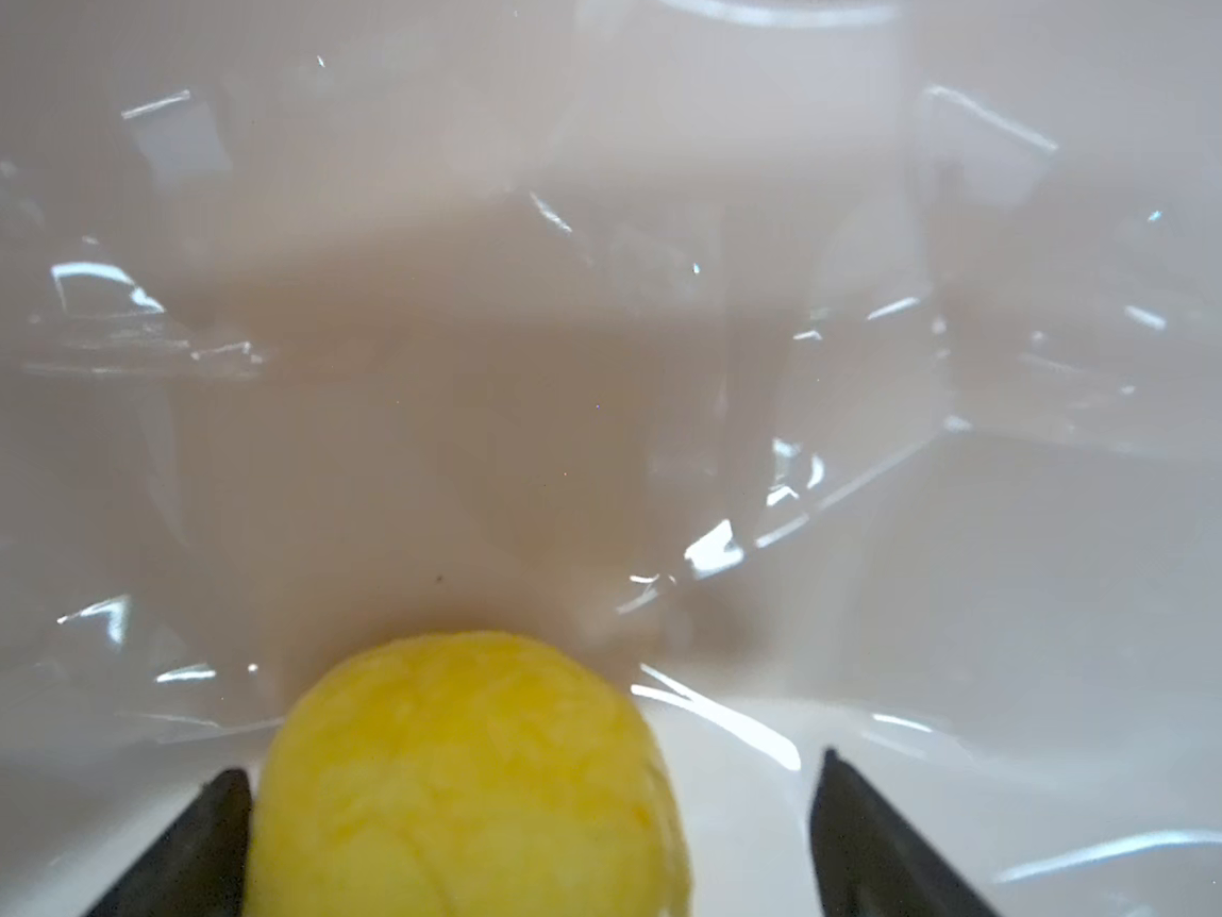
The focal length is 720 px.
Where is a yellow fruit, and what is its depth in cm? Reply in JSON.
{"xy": [466, 828], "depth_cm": 7.3}
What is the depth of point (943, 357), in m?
0.080
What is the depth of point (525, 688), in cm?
8.3
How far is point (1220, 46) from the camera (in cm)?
7.3
